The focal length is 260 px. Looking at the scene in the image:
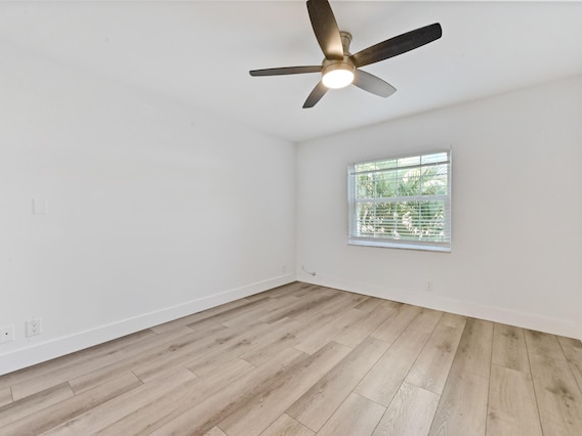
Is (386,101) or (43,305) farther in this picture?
(386,101)

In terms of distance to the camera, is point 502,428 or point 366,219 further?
point 366,219

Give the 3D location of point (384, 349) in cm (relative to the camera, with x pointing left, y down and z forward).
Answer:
(-79, 112, 220)

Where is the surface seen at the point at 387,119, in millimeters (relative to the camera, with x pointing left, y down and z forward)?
(-1271, -1302, 3424)

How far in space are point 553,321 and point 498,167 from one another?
5.15ft

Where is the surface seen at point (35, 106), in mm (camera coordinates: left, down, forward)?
(2015, -875, 1989)

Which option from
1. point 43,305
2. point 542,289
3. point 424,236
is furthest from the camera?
point 424,236

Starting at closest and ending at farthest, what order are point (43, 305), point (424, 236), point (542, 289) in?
point (43, 305) < point (542, 289) < point (424, 236)

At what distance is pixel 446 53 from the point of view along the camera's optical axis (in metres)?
2.04

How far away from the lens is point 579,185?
2405mm

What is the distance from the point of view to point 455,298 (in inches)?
118

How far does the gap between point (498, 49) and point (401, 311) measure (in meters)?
2.62

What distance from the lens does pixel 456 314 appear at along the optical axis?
295cm

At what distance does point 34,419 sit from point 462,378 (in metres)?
2.68

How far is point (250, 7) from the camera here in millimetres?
1585

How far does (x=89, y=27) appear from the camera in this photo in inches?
68.3

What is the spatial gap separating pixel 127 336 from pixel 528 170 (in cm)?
424

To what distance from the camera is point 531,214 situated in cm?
260

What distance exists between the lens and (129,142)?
2.51 m

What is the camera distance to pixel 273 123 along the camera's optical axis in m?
3.55

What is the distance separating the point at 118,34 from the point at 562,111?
383 centimetres

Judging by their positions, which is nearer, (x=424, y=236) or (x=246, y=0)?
(x=246, y=0)

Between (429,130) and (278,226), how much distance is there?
2452mm
